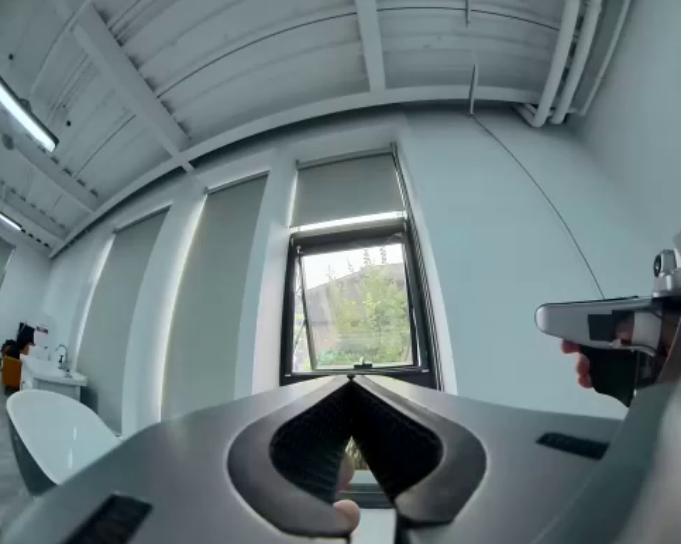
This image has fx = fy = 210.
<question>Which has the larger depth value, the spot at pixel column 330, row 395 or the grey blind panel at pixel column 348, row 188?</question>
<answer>The grey blind panel at pixel column 348, row 188</answer>
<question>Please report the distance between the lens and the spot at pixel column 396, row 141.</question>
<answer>1.31 m</answer>
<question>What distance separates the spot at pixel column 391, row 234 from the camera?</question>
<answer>1.21 m</answer>
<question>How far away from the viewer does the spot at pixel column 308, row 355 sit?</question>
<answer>1.36 m</answer>
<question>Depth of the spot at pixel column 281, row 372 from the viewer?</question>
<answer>1.00 m</answer>
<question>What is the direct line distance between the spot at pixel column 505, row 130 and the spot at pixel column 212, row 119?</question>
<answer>2.27 m</answer>
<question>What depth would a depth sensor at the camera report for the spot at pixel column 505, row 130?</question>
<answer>1.08 m</answer>
